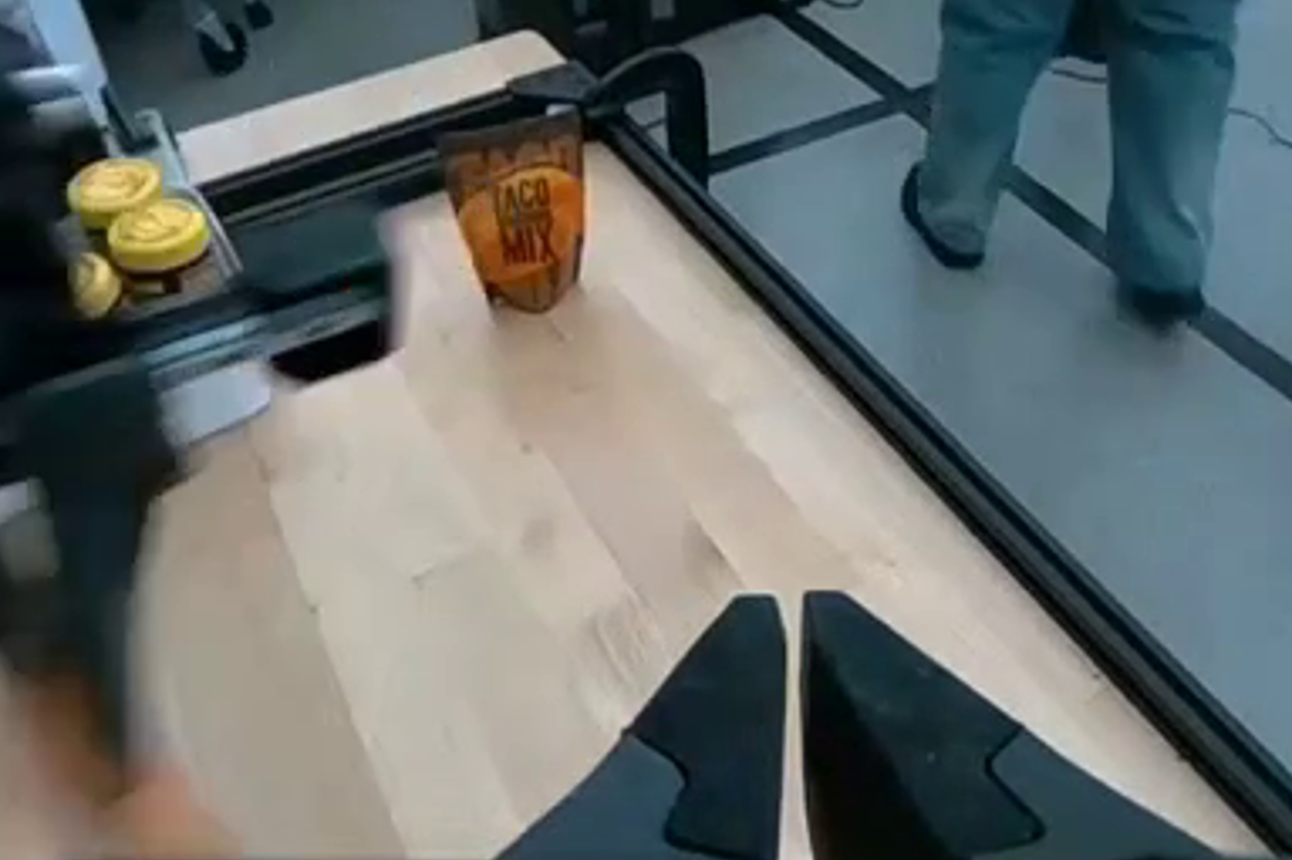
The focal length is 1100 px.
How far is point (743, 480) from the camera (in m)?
0.568
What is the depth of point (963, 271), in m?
1.994
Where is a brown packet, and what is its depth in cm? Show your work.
Location: (514, 166)
Edge pixels: (465, 229), (581, 206)
Apparent size = √((581 − 465)² + (229 − 206)²) = 118 px
True size ≈ 6.7 cm
Depth = focal length × true size ÷ apparent size = 1100 × 6.7 ÷ 118 = 62.5 cm
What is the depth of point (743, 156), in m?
2.296
